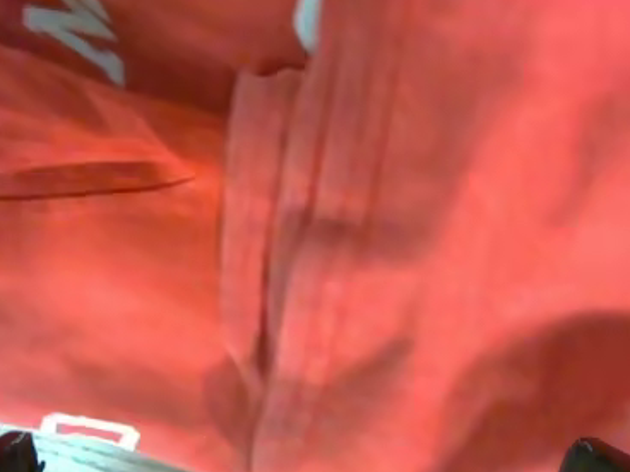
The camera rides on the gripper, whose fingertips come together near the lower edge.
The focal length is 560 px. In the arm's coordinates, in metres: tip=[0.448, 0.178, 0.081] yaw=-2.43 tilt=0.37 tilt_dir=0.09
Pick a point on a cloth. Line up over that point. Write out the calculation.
Cloth: at (451, 260)
Spot straight below the gripper: (377, 323)
Gap right in the image ≈ 0.020 m
Gap up in the image ≈ 0.020 m
Image right, in the arm's axes = (cos(yaw), sin(yaw)) = (cos(-2.43), sin(-2.43)) = (-0.757, -0.653)
Image up, in the arm's axes = (-sin(yaw), cos(yaw)) = (0.653, -0.757)
Move = gap right × image right + gap up × image up = 0.020 × (-0.757, -0.653) + 0.020 × (0.653, -0.757) = (-0.002, -0.028) m
New position = tip + move = (0.448, 0.178) + (-0.002, -0.028) = (0.446, 0.150) m
Length of the move = √((-0.002)² + (-0.028)²) = 0.028 m
Lined up before moving (within 0.02 m)? 0.028 ≥ 0.02, so no
